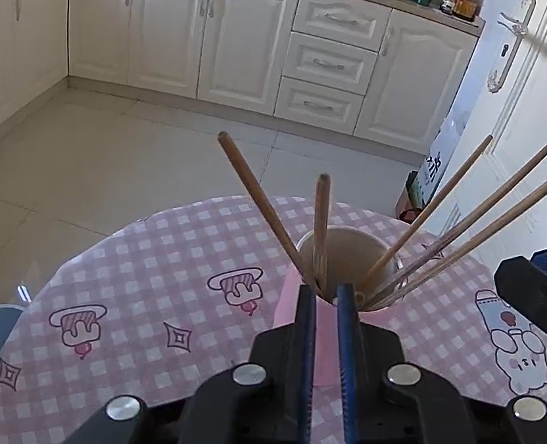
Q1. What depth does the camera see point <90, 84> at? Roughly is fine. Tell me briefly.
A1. 198 centimeters from the camera.

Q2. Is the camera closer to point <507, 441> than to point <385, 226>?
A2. Yes.

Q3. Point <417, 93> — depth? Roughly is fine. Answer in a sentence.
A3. It's roughly 172 centimeters from the lens.

